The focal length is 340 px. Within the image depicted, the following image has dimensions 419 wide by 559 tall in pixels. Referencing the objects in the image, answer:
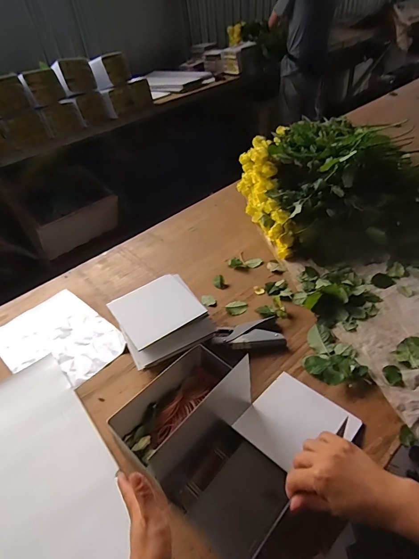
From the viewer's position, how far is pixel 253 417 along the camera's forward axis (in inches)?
23.35

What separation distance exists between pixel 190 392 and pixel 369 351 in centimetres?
36.5

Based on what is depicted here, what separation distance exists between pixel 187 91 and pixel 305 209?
1.85 m

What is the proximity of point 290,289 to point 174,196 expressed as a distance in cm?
184.3

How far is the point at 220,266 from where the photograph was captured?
963 mm

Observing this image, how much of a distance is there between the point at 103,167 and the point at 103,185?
11.5 cm

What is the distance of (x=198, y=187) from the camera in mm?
2513

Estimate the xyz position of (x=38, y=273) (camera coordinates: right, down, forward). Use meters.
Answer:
(-1.051, -0.040, 2.108)

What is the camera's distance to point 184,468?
1.804 feet

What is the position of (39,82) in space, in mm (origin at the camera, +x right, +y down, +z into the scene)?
(-836, -965, 1681)

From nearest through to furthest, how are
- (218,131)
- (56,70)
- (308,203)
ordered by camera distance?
(308,203)
(56,70)
(218,131)

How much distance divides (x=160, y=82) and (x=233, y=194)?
161.4 centimetres

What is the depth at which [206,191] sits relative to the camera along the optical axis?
99.43 inches

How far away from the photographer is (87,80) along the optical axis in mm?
1840

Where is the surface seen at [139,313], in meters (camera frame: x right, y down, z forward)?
(-0.145, 0.069, 0.706)

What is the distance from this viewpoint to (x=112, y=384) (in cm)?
70.1

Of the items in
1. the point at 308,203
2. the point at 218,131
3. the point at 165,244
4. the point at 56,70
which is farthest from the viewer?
the point at 218,131

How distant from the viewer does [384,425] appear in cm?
57.9

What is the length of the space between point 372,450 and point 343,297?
1.057 feet

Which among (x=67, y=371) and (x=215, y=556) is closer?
(x=215, y=556)

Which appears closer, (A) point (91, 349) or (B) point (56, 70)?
(A) point (91, 349)

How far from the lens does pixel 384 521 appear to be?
0.32 m
